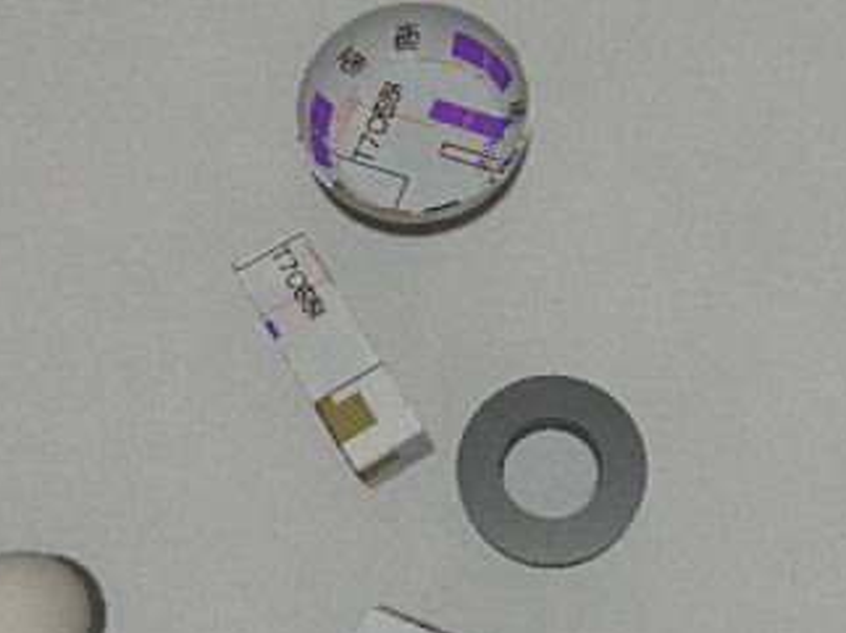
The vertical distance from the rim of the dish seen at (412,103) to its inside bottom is 0.9 inches.
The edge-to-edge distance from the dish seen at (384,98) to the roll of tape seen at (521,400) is 2.4 inches.
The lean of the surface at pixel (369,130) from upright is 90°.
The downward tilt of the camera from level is 70°.
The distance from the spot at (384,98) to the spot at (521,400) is 5.0 inches.
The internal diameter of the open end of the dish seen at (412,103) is 3.1 inches.
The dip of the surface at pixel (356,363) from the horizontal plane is 0°.
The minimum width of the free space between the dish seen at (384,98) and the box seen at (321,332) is 0.7 inches.
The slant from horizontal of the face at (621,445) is 0°.
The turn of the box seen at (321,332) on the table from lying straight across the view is 59°.
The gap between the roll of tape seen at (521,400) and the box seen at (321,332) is 0.4 inches.
